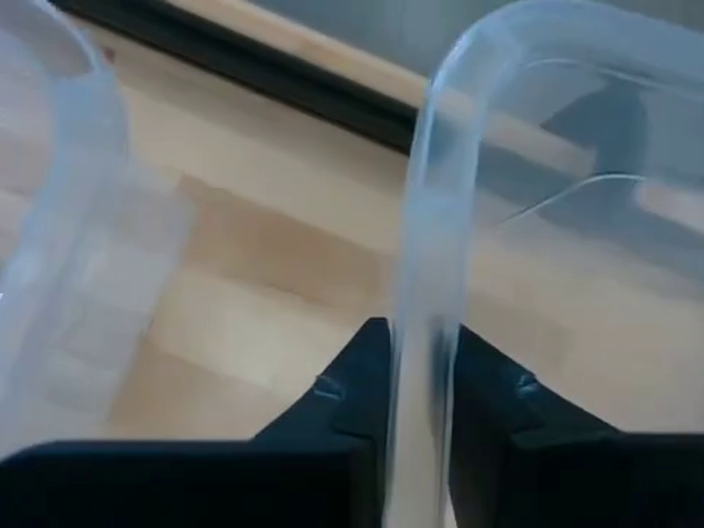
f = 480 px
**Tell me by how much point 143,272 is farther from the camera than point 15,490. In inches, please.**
~8.2 inches.

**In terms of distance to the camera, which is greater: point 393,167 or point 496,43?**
Point 393,167.

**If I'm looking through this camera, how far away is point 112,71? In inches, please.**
~9.7 inches.

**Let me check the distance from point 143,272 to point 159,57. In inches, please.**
~4.4 inches.

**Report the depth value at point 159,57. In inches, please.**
~9.8 inches.

